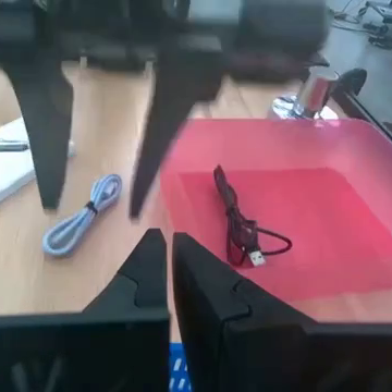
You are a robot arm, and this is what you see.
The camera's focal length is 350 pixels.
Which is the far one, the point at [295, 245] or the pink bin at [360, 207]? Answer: the pink bin at [360, 207]
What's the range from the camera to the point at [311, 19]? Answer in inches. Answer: around 5.6 in
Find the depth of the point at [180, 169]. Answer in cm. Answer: around 40.9 cm
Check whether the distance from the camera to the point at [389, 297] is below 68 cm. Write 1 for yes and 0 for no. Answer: 1
